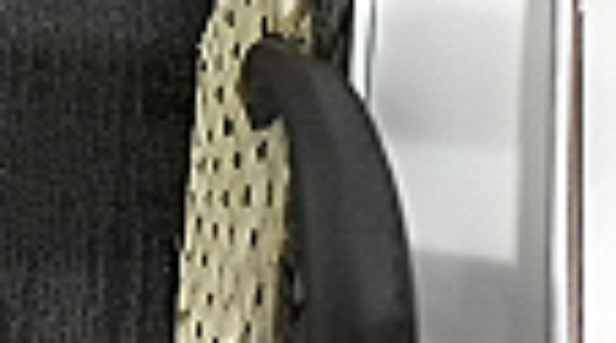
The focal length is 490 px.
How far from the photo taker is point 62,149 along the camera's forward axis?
25.2cm

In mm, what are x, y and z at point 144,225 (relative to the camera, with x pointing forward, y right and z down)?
(265, -88, 29)

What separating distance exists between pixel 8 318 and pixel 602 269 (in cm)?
26.5

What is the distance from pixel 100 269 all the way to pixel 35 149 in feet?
0.229

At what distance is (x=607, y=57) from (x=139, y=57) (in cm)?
22.7

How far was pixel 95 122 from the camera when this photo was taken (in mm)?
258

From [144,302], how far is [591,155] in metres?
0.225

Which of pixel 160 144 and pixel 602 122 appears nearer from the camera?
pixel 602 122

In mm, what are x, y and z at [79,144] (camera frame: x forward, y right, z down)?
(255, -119, -14)

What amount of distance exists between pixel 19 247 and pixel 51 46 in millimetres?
104

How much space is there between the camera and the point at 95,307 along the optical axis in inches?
9.99

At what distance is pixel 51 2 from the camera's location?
0.832 feet

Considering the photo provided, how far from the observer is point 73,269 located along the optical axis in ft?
0.823

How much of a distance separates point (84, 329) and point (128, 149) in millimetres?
95

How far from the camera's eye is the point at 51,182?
249 mm

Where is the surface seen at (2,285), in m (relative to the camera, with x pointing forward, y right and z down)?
(0.238, -0.148, 0.056)

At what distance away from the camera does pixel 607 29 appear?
0.192 m

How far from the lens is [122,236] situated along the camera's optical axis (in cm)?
26.1

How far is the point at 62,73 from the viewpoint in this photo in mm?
254

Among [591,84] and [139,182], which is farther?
[139,182]
